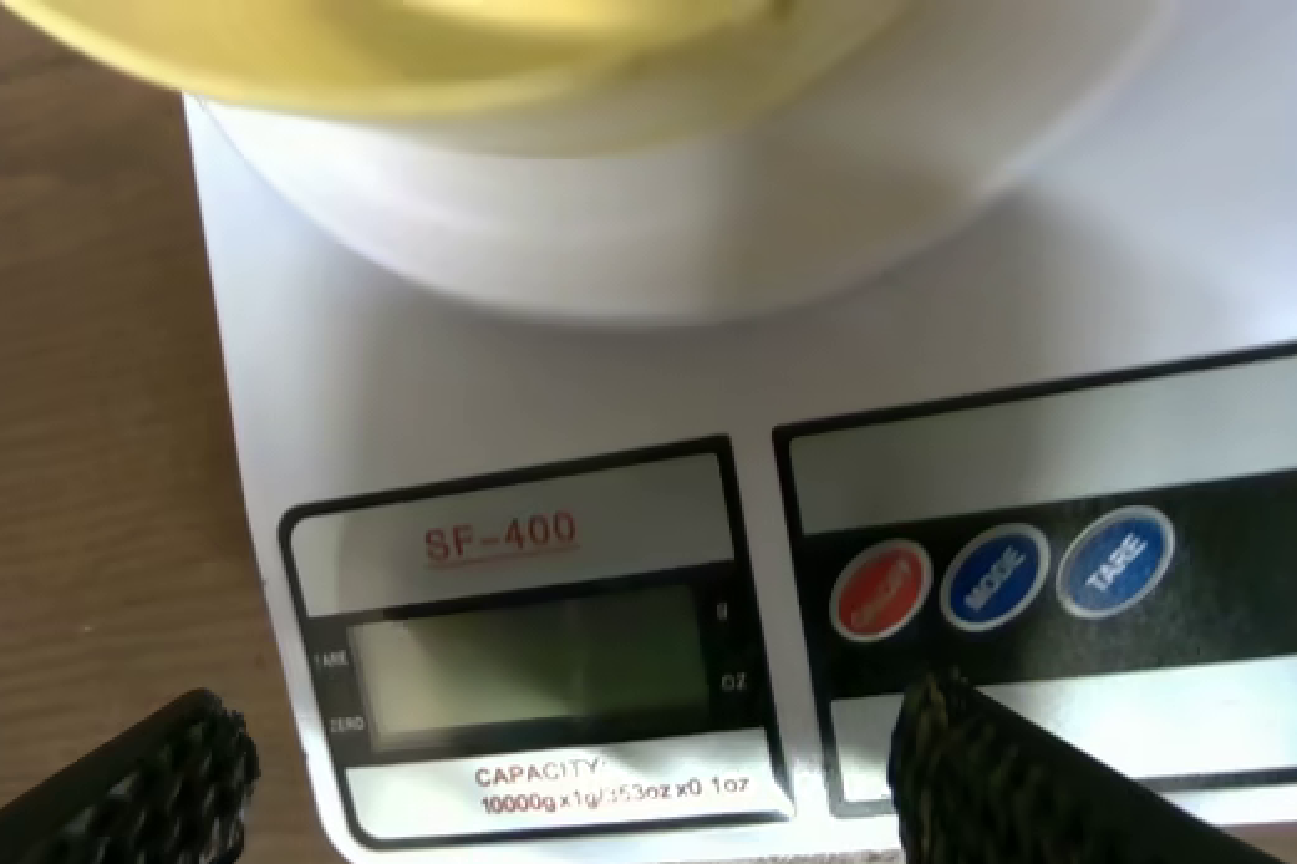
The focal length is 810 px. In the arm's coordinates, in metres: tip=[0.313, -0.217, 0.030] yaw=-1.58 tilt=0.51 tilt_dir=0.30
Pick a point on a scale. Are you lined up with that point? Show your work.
Scale: pixel (511, 374)
Where the gripper would land: (585, 687)
Offset right in the picture ≈ -0.010 m
Offset up in the picture ≈ 0.044 m
Picture right, in the arm's axes = (cos(yaw), sin(yaw)) = (cos(-1.58), sin(-1.58)) = (-0.009, -1.000)
Picture up, in the arm's axes = (-sin(yaw), cos(yaw)) = (1.000, -0.009)
Move = offset right * picture right + offset up * picture up = -0.010 * (-0.009, -1.000) + 0.044 * (1.000, -0.009) = (0.044, 0.010) m
Target = tip + move = (0.313, -0.217) + (0.044, 0.010) = (0.357, -0.207) m
Length of the move = sqrt(0.044^2 + 0.010^2) = 0.045 m
Lined up (within 0.02 m)? 0.045 >= 0.02, so no
